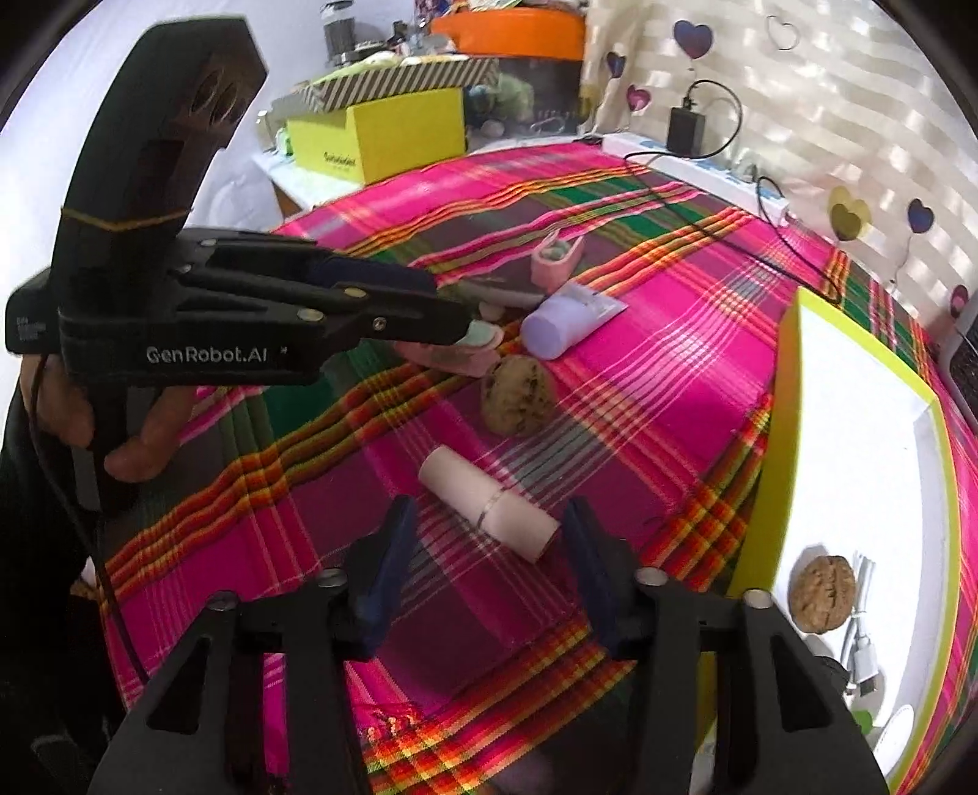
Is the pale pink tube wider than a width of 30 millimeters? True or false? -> false
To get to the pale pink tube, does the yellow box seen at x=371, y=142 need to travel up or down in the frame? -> down
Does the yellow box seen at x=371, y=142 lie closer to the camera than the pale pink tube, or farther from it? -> farther
